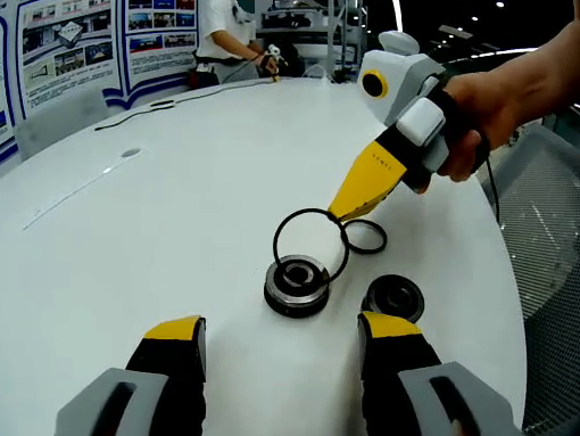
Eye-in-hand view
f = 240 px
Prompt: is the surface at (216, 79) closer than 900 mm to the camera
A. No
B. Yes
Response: A. No

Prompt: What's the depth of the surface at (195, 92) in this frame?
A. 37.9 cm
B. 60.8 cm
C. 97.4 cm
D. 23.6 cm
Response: C. 97.4 cm

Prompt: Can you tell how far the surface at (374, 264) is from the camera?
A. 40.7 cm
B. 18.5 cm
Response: B. 18.5 cm

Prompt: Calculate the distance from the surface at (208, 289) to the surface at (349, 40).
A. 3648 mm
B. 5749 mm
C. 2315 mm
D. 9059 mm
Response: A. 3648 mm

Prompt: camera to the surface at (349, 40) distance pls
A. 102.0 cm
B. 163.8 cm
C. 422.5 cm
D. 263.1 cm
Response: D. 263.1 cm

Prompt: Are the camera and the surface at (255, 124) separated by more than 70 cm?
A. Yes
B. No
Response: B. No

